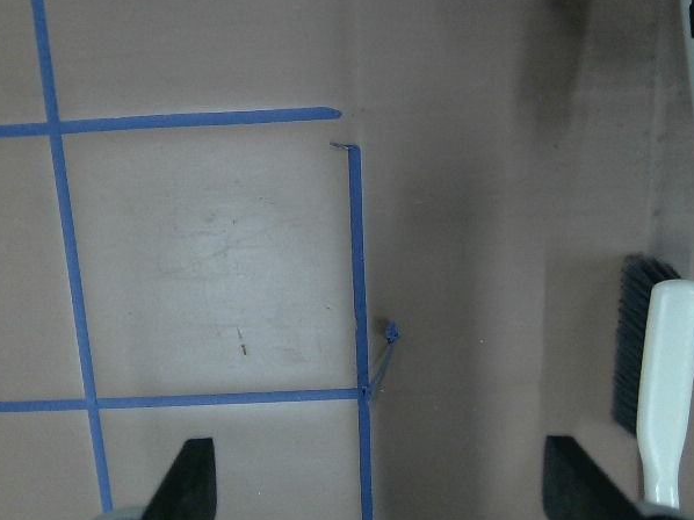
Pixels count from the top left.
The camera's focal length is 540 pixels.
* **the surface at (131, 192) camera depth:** 44.1cm
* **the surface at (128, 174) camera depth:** 43.8cm
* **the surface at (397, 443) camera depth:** 48.2cm
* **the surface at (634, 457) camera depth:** 48.4cm
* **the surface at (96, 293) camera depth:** 45.7cm
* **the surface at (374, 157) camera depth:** 43.4cm
